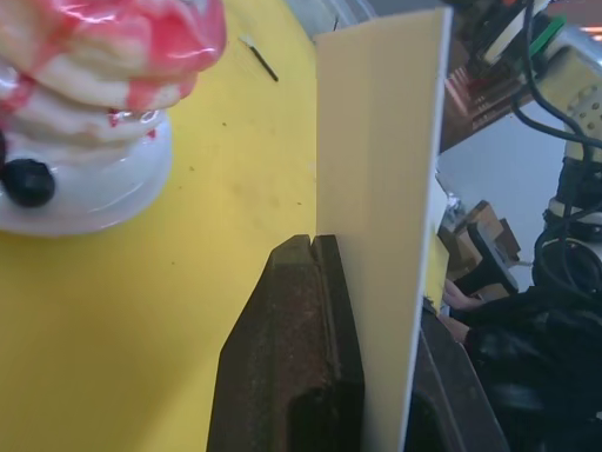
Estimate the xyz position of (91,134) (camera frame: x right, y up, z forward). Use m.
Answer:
(-0.061, 0.027, 0.132)

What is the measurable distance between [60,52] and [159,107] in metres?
0.04

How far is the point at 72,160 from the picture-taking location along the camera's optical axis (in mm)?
140

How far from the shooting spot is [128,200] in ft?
0.51

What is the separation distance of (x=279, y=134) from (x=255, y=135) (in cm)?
2.9

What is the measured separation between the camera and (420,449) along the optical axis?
58 millimetres

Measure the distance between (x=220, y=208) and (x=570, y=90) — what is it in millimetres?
306

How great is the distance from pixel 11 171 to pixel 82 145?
0.076ft

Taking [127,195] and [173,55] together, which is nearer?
[173,55]

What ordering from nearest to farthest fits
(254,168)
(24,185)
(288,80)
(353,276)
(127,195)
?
(353,276) → (24,185) → (127,195) → (254,168) → (288,80)

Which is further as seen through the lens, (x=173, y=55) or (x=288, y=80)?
(x=288, y=80)

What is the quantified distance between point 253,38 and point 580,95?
0.26m

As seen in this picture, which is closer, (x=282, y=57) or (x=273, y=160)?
(x=273, y=160)

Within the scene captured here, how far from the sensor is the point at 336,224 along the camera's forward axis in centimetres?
7.5

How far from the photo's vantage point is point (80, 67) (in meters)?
0.11

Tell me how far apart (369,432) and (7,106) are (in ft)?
0.38

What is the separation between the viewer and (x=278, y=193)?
0.26 m

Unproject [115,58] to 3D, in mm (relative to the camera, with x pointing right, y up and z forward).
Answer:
(-46, 41, 110)

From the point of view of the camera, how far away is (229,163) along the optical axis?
0.783 feet

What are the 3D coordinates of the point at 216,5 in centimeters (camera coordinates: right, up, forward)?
(-2.7, 7.2, 14.5)

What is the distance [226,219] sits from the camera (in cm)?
21.5

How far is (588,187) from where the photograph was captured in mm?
381

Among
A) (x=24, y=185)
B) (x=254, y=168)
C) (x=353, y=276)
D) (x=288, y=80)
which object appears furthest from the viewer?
(x=288, y=80)
